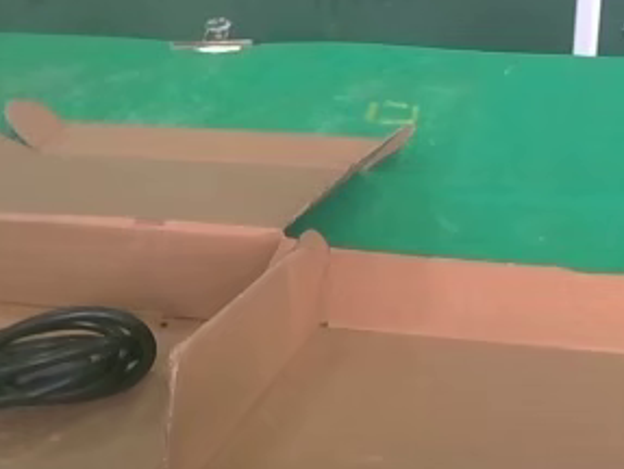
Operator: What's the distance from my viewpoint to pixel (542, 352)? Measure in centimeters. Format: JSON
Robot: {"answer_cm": 39.3}
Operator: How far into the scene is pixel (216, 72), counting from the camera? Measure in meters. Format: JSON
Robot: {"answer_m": 0.753}
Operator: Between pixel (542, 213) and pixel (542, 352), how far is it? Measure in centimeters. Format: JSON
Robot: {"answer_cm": 14.8}
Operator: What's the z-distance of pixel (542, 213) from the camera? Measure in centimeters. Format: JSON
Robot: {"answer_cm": 51.8}
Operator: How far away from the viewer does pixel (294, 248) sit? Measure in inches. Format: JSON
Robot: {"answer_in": 16.0}
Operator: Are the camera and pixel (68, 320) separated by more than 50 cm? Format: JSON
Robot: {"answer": false}
